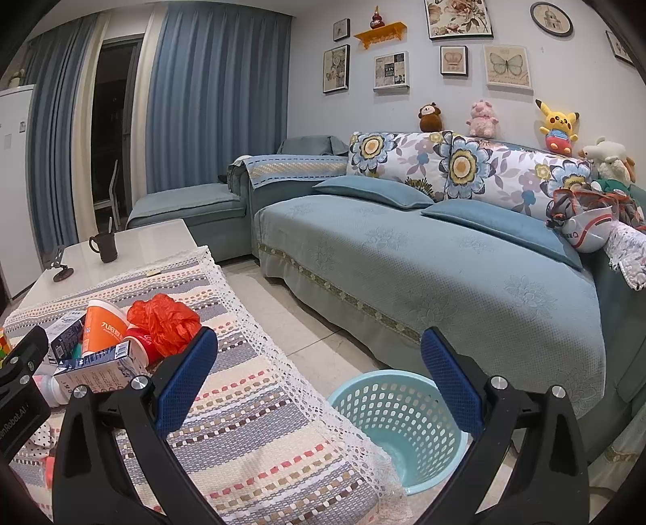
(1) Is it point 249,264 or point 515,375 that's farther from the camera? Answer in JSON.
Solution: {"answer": "point 249,264"}
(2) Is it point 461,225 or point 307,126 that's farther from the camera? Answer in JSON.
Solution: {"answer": "point 307,126"}
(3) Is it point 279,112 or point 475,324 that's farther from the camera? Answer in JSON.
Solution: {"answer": "point 279,112"}
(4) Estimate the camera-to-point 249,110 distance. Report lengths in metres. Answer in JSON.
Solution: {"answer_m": 2.14}
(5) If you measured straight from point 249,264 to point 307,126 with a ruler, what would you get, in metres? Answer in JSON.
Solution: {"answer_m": 1.53}
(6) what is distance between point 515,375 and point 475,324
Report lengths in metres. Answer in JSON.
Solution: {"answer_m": 0.18}
